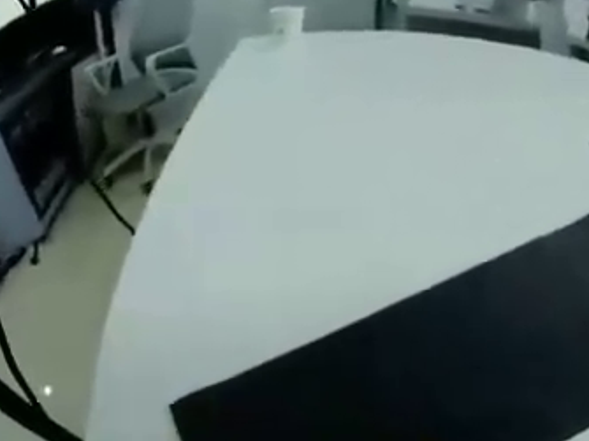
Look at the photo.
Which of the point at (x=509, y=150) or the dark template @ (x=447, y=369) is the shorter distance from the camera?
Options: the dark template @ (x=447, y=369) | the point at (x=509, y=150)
the dark template @ (x=447, y=369)
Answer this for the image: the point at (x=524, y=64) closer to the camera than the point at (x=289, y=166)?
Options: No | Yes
No
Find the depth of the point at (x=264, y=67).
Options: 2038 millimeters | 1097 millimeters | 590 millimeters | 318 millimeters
590 millimeters
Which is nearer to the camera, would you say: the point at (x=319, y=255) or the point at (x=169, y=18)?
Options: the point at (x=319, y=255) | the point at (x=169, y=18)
the point at (x=319, y=255)
